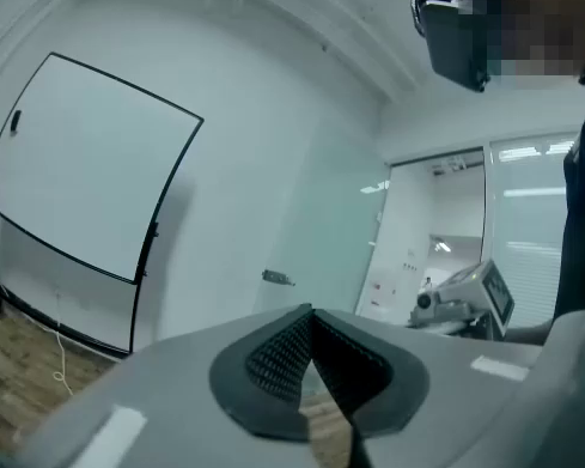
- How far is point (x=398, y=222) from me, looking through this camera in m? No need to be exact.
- about 2.2 m
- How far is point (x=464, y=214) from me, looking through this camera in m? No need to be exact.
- about 2.1 m
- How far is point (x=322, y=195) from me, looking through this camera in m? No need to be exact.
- about 1.4 m
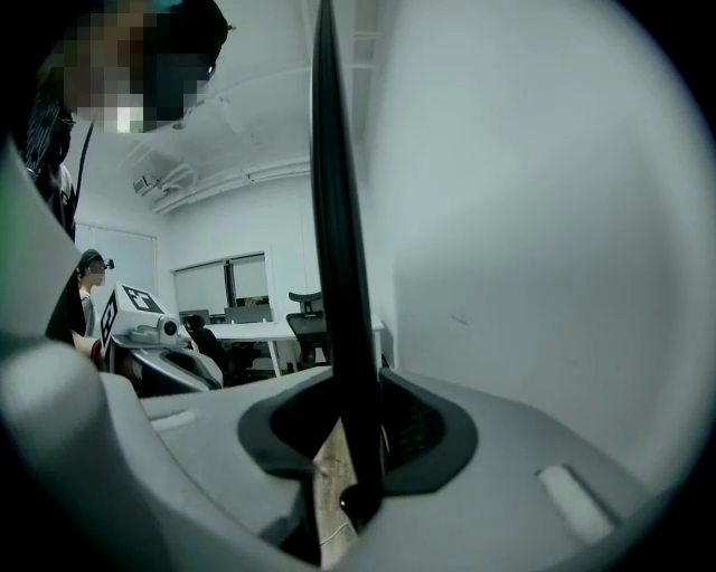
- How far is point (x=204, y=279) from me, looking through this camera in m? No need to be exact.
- about 2.3 m
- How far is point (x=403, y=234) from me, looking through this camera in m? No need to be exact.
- about 1.2 m
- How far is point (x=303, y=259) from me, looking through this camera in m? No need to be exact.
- about 2.3 m
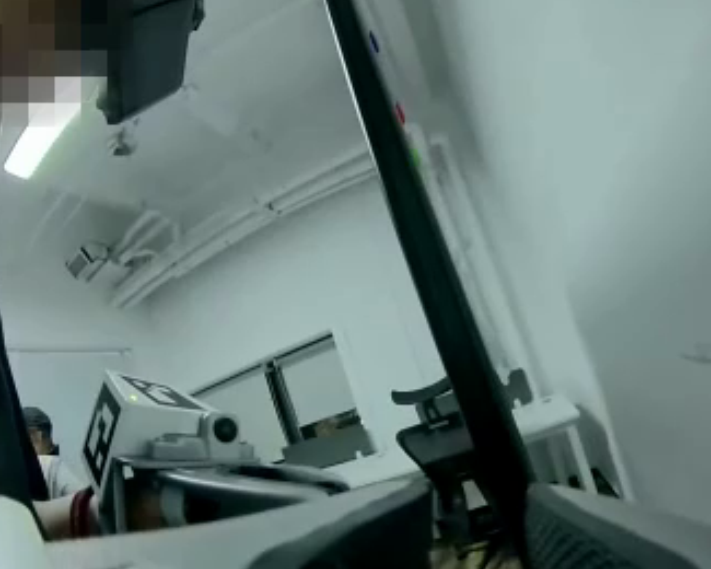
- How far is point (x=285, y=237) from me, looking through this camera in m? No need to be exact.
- about 3.1 m
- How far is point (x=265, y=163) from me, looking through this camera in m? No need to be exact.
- about 3.3 m
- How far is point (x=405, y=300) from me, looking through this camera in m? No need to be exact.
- about 2.5 m
